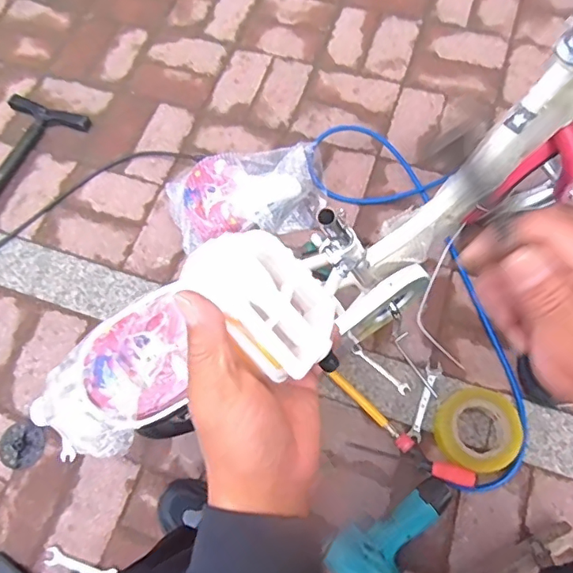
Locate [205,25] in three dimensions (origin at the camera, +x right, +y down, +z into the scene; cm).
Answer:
(-19.8, -64.1, 125.2)

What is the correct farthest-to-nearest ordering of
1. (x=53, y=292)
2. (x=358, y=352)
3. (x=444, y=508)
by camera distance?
(x=53, y=292) → (x=358, y=352) → (x=444, y=508)

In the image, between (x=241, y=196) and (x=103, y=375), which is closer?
(x=103, y=375)

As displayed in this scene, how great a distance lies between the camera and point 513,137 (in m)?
0.618

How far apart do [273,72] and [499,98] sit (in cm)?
50.0

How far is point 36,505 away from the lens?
0.878 meters

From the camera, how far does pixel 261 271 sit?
1.005 ft

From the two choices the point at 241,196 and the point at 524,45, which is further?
the point at 524,45

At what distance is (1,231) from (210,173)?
47.2 cm

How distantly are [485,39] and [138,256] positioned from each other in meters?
0.911

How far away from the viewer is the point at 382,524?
30.96 inches

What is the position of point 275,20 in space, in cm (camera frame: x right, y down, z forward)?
(-2.7, -65.0, 124.2)

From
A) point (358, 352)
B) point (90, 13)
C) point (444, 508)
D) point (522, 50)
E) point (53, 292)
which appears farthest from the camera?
point (90, 13)

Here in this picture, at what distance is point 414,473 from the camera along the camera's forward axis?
2.712 feet

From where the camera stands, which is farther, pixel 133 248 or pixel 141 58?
pixel 141 58

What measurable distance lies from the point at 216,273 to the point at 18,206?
38.04 inches

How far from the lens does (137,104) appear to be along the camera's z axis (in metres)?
1.177

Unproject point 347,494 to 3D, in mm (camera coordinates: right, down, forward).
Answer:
(97, 330, 830)

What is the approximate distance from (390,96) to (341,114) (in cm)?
11.6

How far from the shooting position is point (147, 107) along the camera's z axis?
3.842 ft

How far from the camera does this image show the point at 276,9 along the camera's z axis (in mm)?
1257

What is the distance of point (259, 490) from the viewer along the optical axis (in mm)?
290

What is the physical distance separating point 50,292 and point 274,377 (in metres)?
0.833
